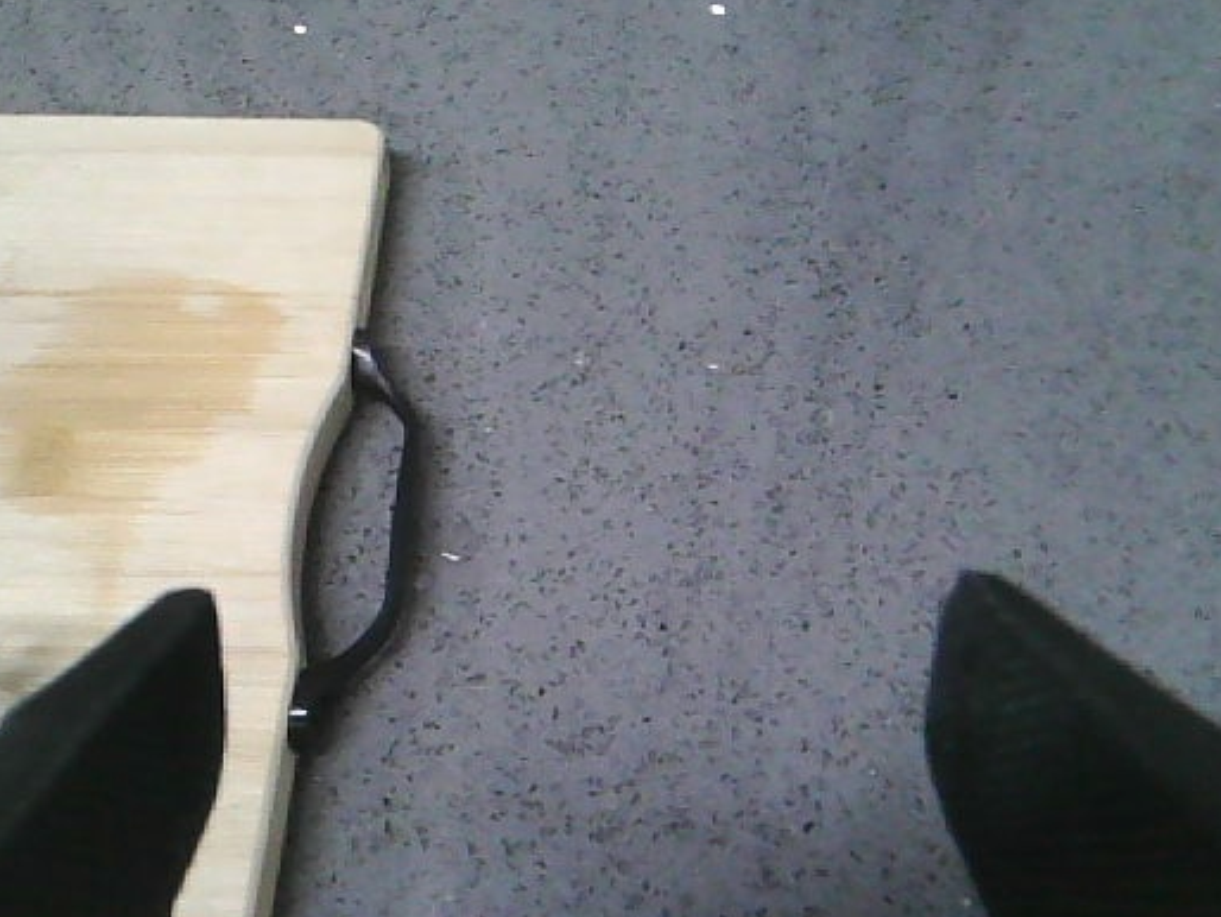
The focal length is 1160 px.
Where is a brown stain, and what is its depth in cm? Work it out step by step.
Location: (122, 397)
Edges: (31, 512), (197, 280)
Size in pixels = sqrt((197 - 31)^2 + (512 - 280)^2) = 285 px
Physical size ≈ 7.7 cm
Depth = focal length * physical size / size in pixels = 1160 * 7.7 / 285 = 31.3 cm
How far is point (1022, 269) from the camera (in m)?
0.360
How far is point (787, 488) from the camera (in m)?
0.313
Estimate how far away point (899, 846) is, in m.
0.259
